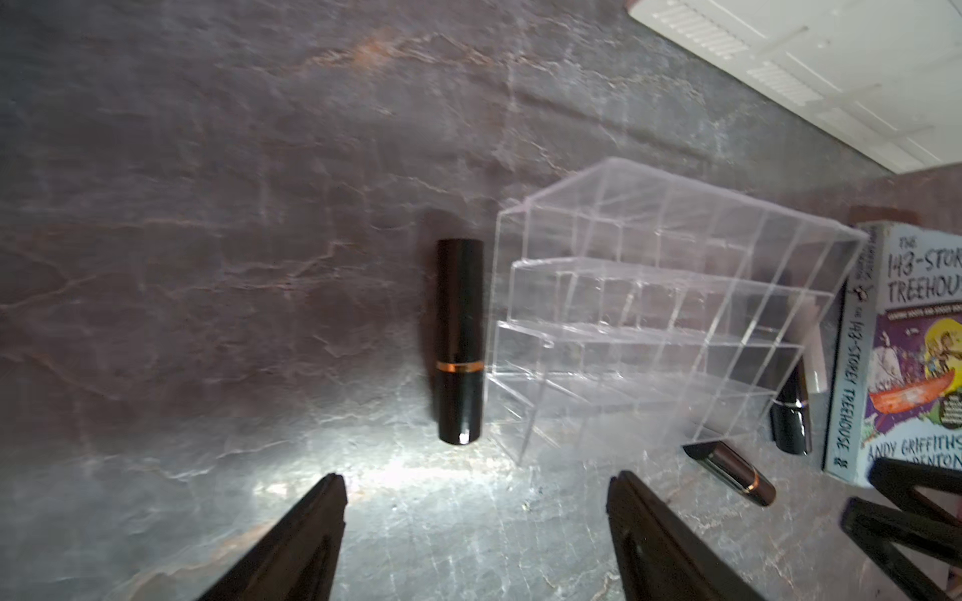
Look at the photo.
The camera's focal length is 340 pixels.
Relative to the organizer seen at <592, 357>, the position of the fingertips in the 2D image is lower.
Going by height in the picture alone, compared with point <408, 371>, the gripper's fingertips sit lower.
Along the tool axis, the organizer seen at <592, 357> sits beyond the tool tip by 8.7 cm.
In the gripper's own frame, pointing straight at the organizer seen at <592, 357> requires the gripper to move down.
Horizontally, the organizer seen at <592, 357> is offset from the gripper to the right.
